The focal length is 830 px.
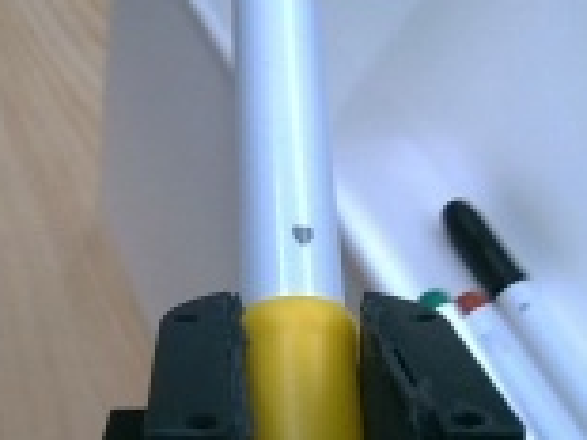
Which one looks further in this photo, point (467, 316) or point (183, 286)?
point (467, 316)

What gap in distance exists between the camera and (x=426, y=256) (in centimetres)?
35.2

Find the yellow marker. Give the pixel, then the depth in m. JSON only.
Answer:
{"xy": [289, 210], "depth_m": 0.111}

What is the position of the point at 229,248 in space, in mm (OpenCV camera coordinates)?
(-16, 7, 197)

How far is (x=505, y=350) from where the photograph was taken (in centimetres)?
32.4

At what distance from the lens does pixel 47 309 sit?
0.293 meters

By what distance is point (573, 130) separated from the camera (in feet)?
1.065

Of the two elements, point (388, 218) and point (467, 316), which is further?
point (388, 218)

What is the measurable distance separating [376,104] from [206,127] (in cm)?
19.0

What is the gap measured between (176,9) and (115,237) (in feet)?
0.410

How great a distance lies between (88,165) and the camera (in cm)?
34.3

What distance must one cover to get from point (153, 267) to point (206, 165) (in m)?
0.072

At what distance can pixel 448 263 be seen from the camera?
0.351 meters

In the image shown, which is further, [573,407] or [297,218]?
[573,407]

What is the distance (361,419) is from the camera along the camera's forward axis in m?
0.094

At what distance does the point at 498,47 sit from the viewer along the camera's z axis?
1.118 feet

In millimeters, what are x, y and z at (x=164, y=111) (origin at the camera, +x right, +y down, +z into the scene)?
(-34, -28, 215)

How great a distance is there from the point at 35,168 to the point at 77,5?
112mm
